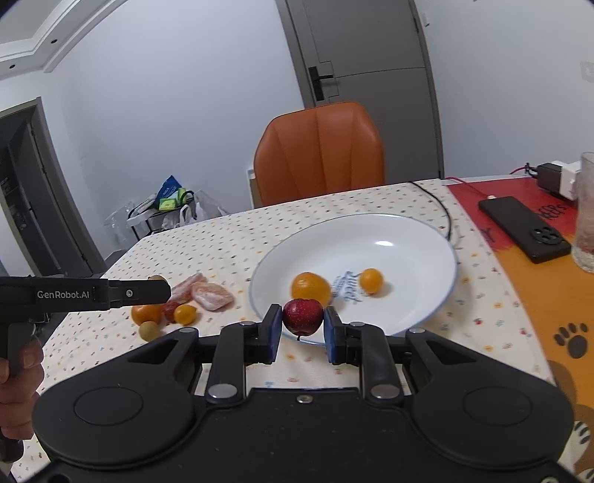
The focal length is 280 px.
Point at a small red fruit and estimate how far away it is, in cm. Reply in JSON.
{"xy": [303, 315], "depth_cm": 12.4}
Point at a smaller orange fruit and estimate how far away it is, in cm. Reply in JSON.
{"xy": [371, 281], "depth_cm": 26.2}
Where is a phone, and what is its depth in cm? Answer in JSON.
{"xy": [527, 230], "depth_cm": 27.5}
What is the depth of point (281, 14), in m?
1.34
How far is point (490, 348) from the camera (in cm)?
17.6
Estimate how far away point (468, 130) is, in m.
1.19
